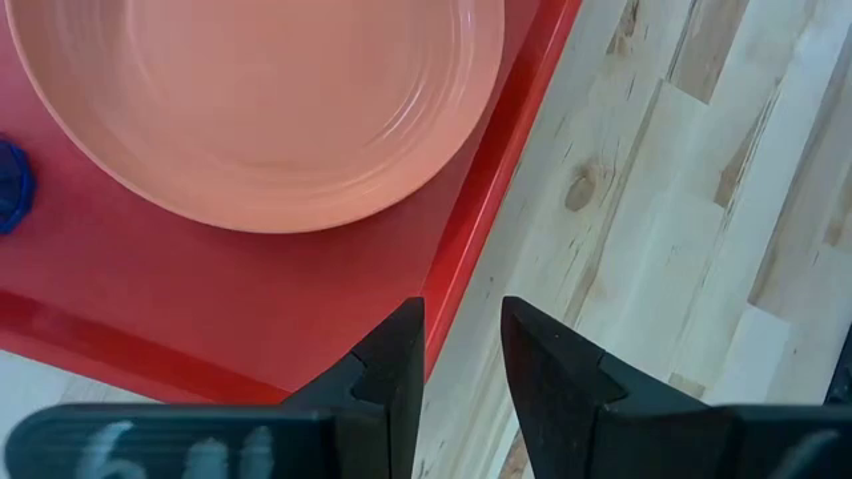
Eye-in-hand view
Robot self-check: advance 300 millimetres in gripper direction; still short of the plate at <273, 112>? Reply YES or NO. NO.
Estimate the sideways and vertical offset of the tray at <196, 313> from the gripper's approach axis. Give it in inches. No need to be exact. 6 inches left and 3 inches down.
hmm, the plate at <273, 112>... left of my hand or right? Left.
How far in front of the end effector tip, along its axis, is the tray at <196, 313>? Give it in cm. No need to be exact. Approximately 13 centimetres.
